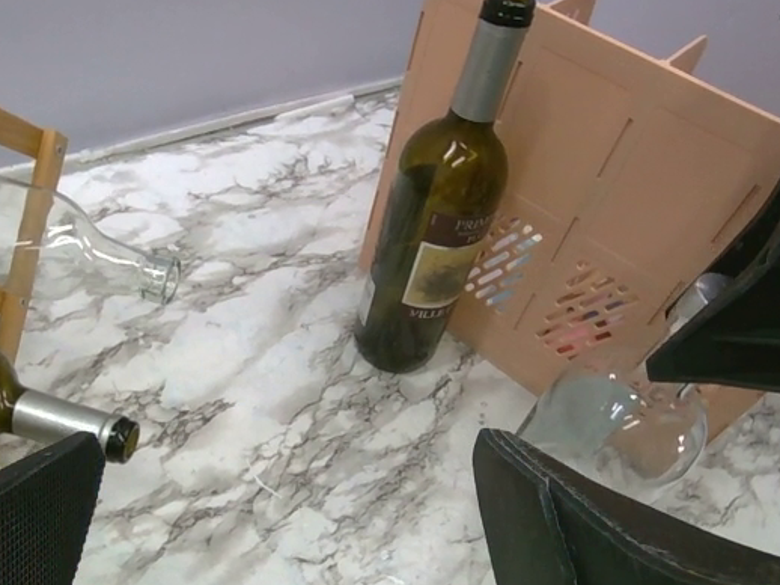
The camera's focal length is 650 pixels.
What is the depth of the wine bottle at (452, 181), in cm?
42.5
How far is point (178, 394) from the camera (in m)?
0.511
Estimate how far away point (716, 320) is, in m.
0.290
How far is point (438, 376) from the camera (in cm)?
56.0
